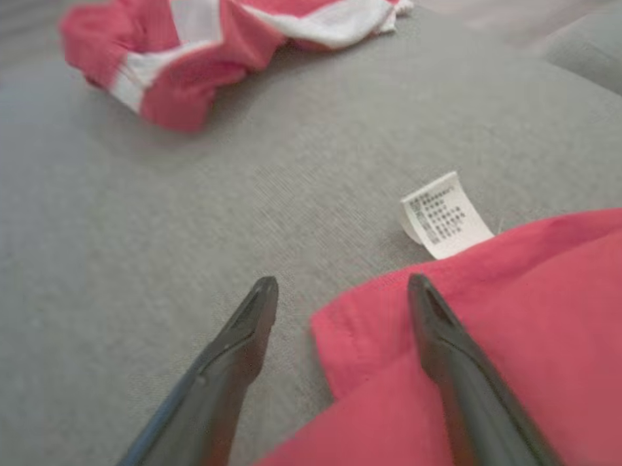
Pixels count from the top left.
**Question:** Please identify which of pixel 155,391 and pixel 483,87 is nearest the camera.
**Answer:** It's pixel 155,391.

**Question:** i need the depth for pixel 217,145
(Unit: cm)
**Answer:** Roughly 18.9 centimetres from the viewpoint.

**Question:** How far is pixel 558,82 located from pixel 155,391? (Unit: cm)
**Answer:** approx 29.6 centimetres

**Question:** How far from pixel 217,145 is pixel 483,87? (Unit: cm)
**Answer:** Estimated: 17.2 centimetres.

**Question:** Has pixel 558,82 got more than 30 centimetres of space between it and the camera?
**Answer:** Nope

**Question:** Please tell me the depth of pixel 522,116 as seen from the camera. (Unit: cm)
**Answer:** Looks like 18.7 centimetres.

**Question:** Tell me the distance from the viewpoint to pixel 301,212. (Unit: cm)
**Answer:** It's about 15.3 centimetres away.

